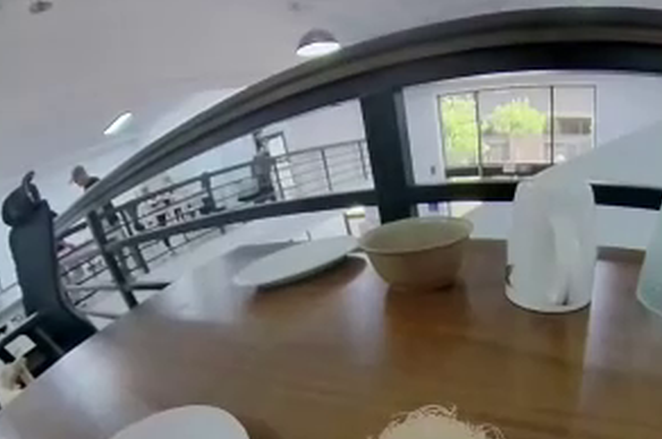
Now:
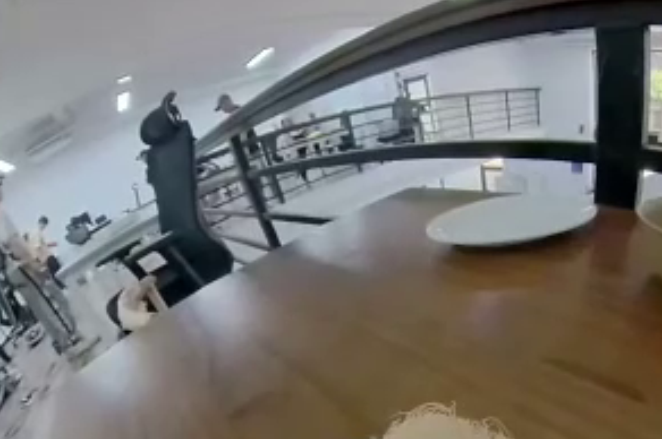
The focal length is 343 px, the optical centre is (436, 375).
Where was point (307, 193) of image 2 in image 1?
[171, 260]
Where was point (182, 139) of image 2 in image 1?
[42, 218]
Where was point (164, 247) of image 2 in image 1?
[31, 329]
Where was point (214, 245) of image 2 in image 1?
[78, 322]
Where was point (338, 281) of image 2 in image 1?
[170, 327]
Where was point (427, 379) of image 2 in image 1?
[213, 372]
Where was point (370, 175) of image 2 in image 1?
[233, 235]
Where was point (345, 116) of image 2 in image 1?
[205, 178]
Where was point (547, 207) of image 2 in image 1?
[329, 246]
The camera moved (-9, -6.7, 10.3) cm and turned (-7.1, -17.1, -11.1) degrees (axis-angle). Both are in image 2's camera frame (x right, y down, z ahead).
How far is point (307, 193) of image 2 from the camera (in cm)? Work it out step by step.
In image 1: (171, 260)
Lens distortion: too large to triangulate
Estimated depth: about 371.0 cm
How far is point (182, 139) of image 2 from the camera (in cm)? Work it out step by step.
In image 1: (42, 218)
Lens distortion: too large to triangulate
Estimated depth: about 97.7 cm
